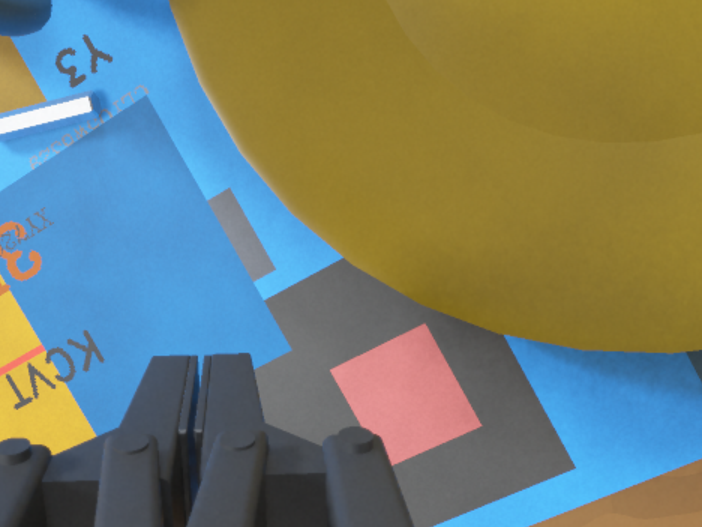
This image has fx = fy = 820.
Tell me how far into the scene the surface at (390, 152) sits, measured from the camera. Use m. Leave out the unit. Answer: 0.206
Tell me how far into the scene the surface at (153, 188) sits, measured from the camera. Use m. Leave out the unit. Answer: 0.226
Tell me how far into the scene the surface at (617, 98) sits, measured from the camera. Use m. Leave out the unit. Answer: 0.205
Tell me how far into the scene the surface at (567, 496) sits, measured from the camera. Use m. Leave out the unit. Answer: 0.227
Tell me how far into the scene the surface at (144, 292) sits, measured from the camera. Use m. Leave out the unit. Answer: 0.232
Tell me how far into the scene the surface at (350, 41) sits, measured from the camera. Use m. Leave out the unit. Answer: 0.205
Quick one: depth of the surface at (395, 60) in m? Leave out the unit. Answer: 0.207
